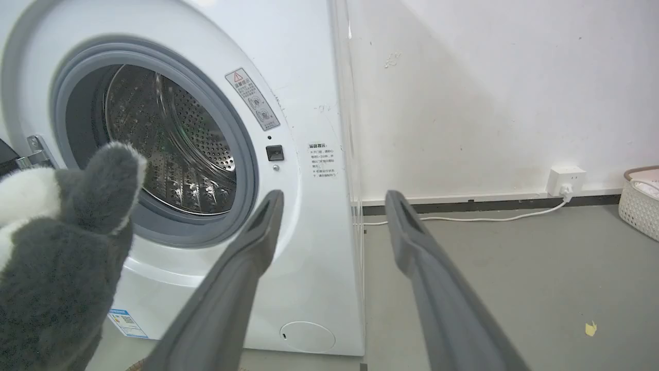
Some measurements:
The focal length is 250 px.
Input: Ranking point (480, 165) and point (142, 214) by distance from the camera, which comes out farther? Answer in a sentence.
Output: It would be point (480, 165).
Input: Find the distance between point (159, 313) and the camera. Tell me briefly.
Output: Around 0.542 meters.
Input: Distance of point (243, 267) from the lens? Answer in a sentence.
Output: That's 0.075 meters.
Input: What's the distance to point (586, 186) from the camera position? Answer in a sentence.
Output: The depth is 0.838 meters.
Input: How far into the scene is point (284, 336), counting from the camera? Answer in a sentence.
Output: The camera is 0.522 meters from point (284, 336).
Input: i need the depth for point (132, 300)
Answer in a sentence.
Output: I'd say 0.535 meters.
Input: Work out how far point (159, 313) is from point (284, 336). Tell me briefly.
Output: ~0.284 meters
